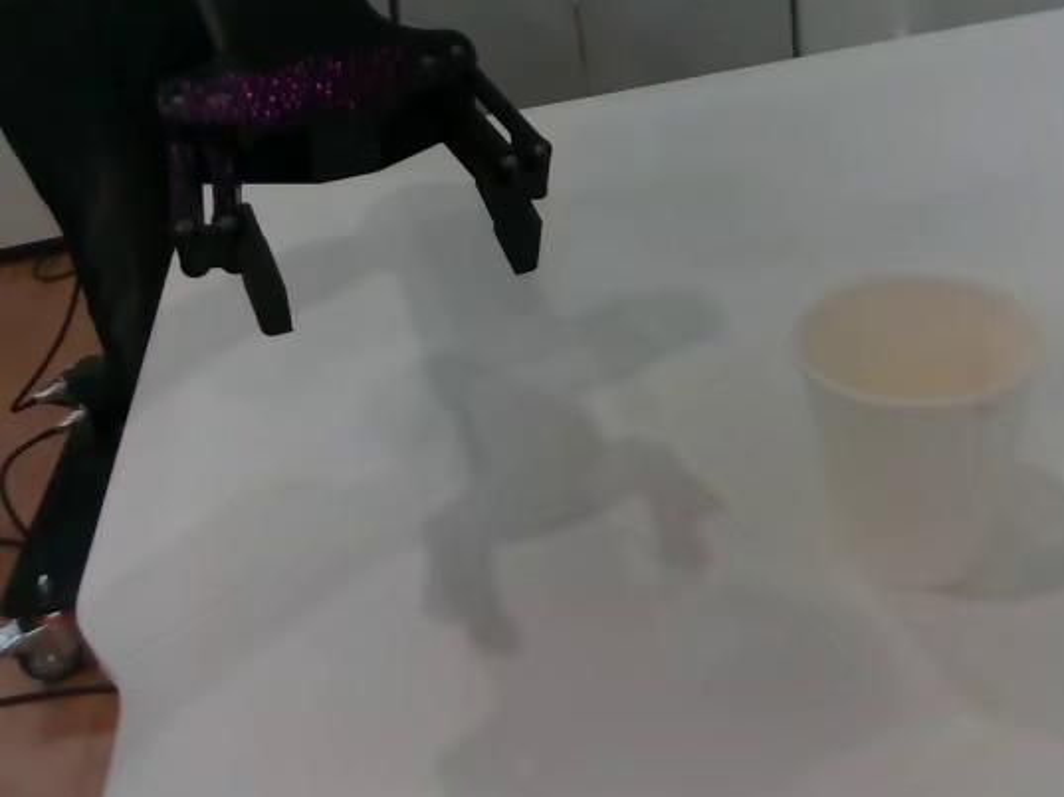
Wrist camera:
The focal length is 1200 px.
Prompt: Do you know how wide the cup at <918, 365> is? Report lengths in centimeters.
Response: Just about 6.2 centimeters.

Prompt: How long do you think the cup at <918, 365> is? Report lengths in centimeters.
Response: Maybe 10.1 centimeters.

